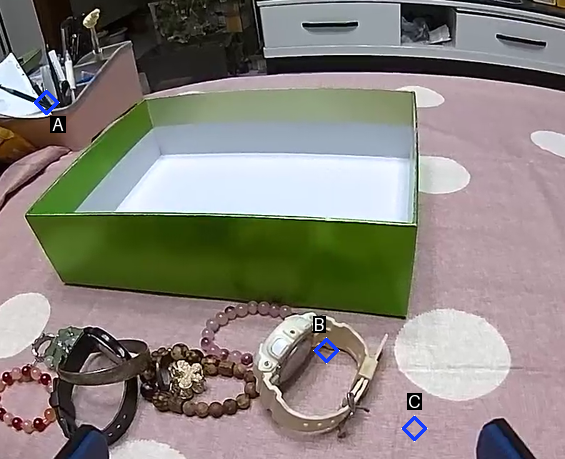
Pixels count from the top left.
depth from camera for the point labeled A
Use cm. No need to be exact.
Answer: 52 cm or so.
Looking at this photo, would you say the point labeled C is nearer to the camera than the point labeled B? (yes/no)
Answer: Yes
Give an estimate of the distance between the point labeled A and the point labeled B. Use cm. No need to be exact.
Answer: Approximately 50 cm.
